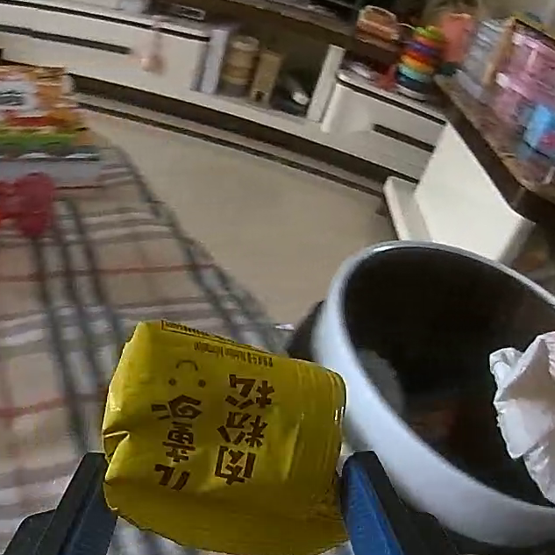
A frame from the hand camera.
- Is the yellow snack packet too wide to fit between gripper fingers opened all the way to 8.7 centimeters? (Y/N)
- N
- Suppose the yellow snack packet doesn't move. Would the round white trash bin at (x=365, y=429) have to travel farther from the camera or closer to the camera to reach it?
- Closer
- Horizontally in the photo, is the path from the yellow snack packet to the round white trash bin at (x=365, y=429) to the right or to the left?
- Right
